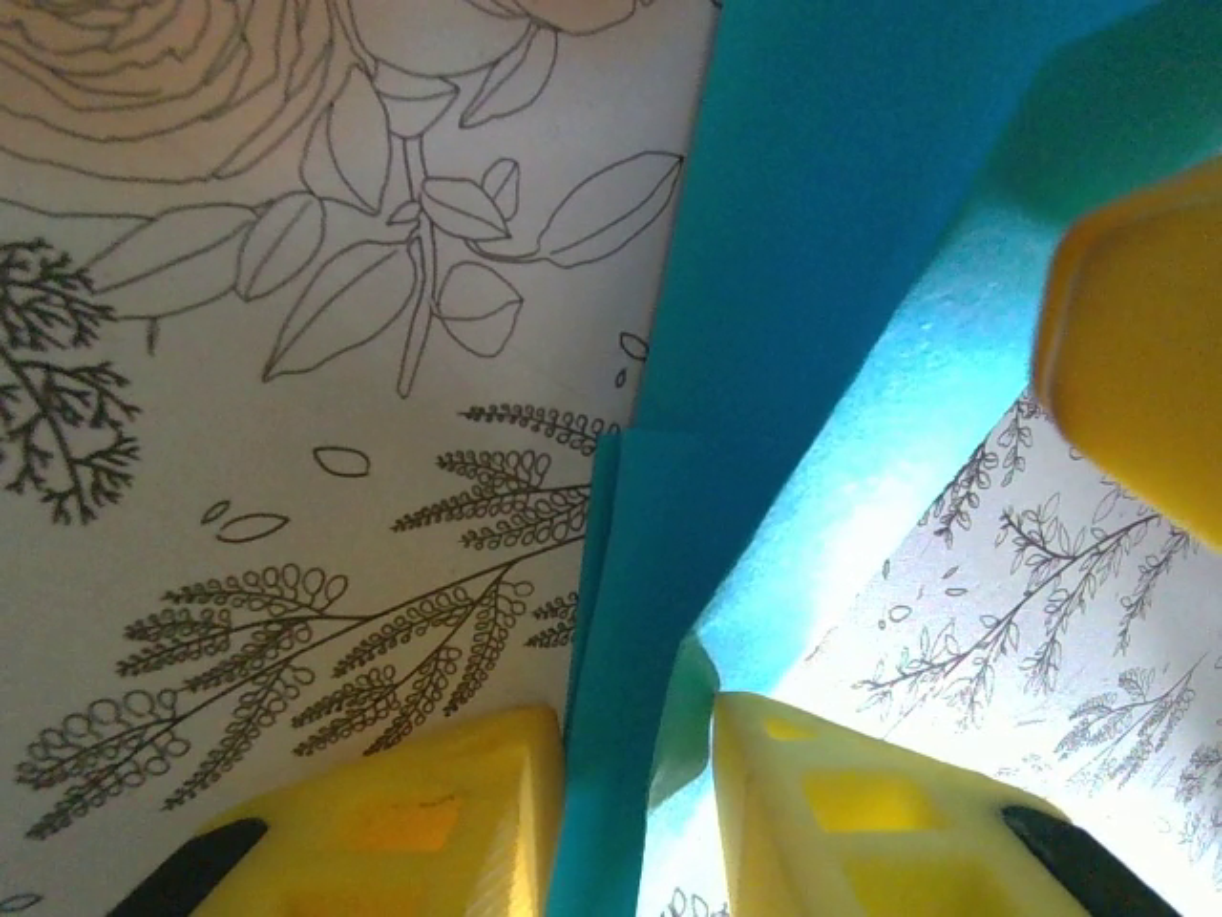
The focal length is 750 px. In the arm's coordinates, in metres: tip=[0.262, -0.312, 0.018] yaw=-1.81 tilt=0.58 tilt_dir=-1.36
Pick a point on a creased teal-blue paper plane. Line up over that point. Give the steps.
Creased teal-blue paper plane: pixel (850, 125)
Going straight down, the gripper lands at: (627, 728)
Error right in the picture ≈ 0.021 m
Error up in the picture ≈ 0.071 m
Picture right, in the arm's axes = (cos(yaw), sin(yaw)) = (cos(-1.81), sin(-1.81)) = (-0.237, -0.972)
Picture up, in the arm's axes = (-sin(yaw), cos(yaw)) = (0.972, -0.237)
Move = error right × picture right + error up × picture up = 0.021 × (-0.237, -0.972) + 0.071 × (0.972, -0.237) = (0.064, -0.037) m
New position = tip + move = (0.262, -0.312) + (0.064, -0.037) = (0.326, -0.349) m
Length of the move = √(0.064² + (-0.037)²) = 0.074 m
Already lined up (within 0.02 m)? 0.074 ≥ 0.02, so no
